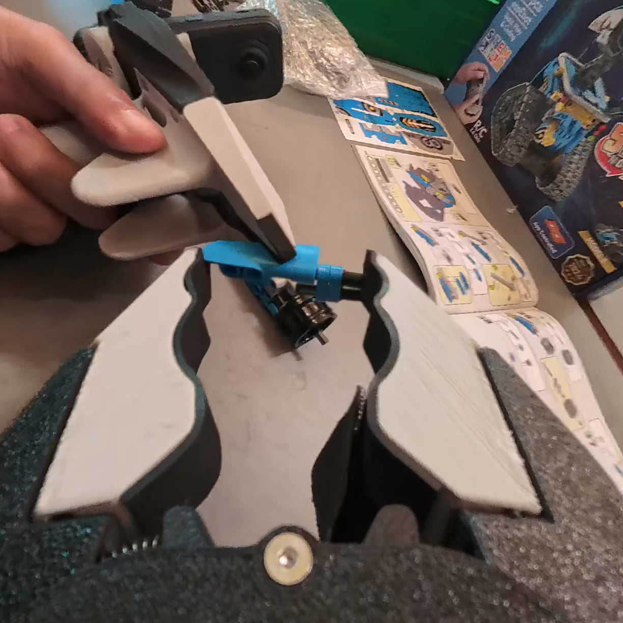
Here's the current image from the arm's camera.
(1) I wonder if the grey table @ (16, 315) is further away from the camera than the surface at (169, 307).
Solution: yes
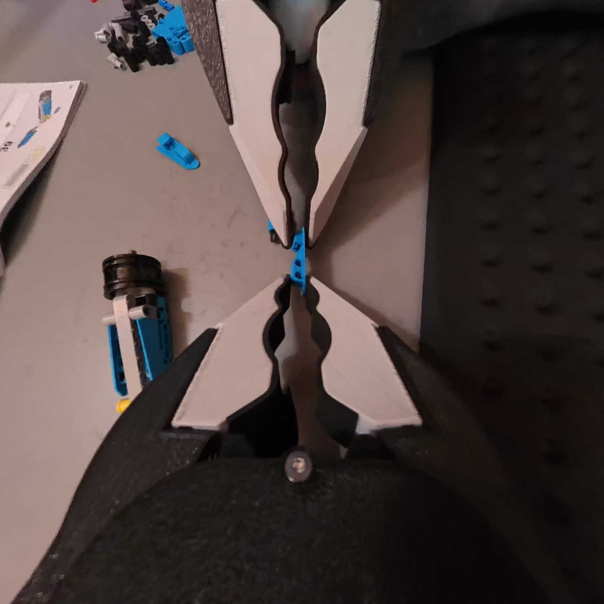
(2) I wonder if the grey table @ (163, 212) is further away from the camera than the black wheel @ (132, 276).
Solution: yes
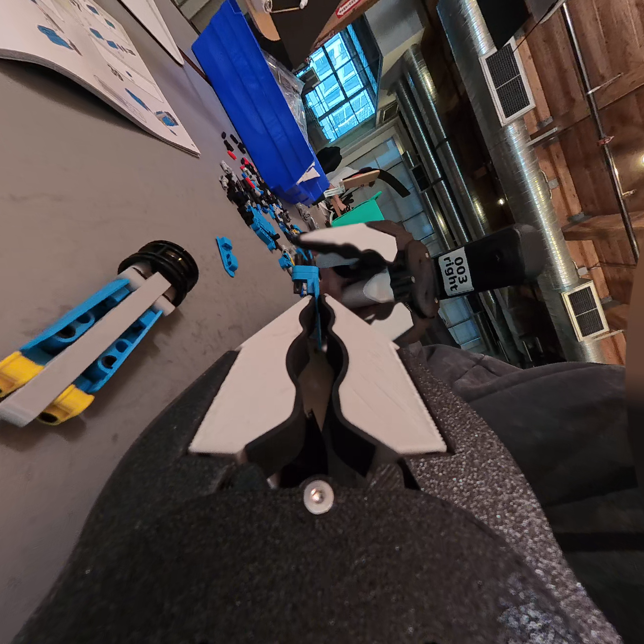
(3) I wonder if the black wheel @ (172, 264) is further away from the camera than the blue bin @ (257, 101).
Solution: no
